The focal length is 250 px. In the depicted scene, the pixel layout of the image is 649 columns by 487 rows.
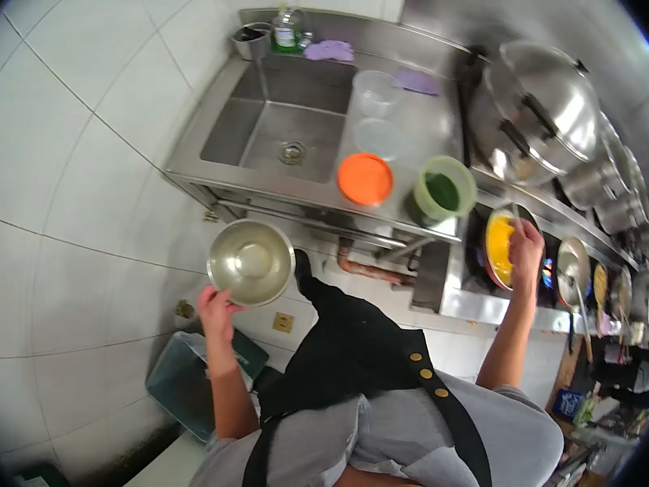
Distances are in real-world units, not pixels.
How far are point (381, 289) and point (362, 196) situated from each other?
861 mm

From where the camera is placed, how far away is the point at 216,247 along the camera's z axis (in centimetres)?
45.8

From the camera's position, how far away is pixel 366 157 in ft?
2.119

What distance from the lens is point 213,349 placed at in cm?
38.6

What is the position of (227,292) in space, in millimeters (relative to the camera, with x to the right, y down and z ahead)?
(-187, 96, 456)

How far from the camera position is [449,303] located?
68.0 cm

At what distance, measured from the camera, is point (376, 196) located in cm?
65.7

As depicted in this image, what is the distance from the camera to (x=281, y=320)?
4.410ft

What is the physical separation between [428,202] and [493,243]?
1.051ft

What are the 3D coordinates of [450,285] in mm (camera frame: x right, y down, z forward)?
(382, 127, 689)

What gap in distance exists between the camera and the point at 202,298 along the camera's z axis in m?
0.438

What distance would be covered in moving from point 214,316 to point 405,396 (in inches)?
13.16

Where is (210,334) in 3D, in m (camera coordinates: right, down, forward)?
(-0.201, 0.164, 0.394)

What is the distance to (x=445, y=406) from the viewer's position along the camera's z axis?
192mm

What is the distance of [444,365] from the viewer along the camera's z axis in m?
1.271
